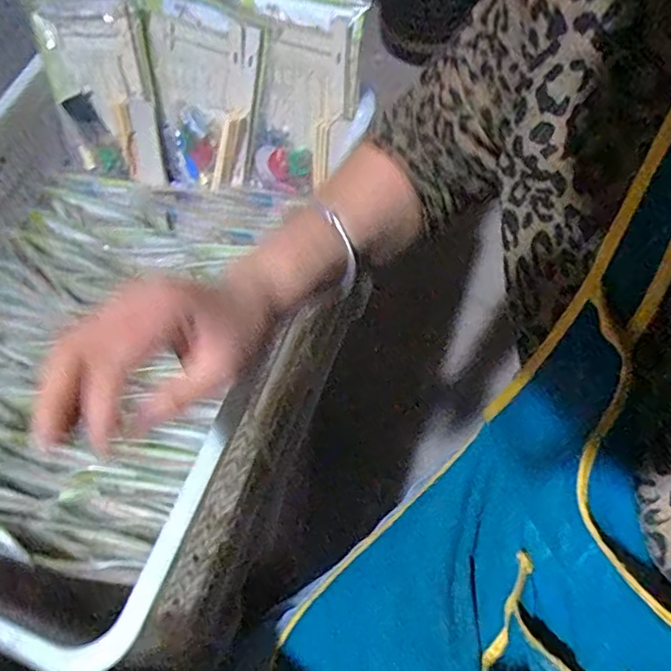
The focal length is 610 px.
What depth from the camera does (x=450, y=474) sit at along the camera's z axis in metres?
0.519

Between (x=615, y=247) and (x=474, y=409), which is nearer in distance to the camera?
(x=615, y=247)

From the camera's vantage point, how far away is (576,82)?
261 millimetres

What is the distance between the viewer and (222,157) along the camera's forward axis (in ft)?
2.391

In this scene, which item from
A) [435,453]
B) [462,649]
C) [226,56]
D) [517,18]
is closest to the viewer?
[517,18]

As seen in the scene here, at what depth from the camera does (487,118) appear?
343 mm

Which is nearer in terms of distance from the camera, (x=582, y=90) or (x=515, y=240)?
(x=582, y=90)

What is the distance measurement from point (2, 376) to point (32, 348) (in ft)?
0.142

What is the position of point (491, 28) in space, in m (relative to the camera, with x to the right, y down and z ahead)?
(0.078, -0.154, 0.326)

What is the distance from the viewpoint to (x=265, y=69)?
67.0 cm

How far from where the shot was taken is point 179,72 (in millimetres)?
693

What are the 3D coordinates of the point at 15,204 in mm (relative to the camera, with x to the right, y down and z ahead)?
(-383, -156, 713)

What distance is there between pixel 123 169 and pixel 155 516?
0.439 m

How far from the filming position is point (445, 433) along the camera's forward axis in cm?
111.0

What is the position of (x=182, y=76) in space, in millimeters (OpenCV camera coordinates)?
(-173, -289, 694)

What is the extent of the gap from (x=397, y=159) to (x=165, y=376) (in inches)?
8.95

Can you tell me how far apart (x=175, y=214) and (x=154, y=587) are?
0.461 metres

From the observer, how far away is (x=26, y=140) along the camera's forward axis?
2.354 feet

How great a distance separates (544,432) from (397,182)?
0.200 m

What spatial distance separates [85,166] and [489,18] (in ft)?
1.891

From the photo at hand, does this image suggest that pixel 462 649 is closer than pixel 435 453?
Yes

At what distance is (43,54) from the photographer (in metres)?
0.687

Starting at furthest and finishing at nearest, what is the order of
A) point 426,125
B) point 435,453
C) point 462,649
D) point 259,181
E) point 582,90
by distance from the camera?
point 435,453, point 259,181, point 462,649, point 426,125, point 582,90
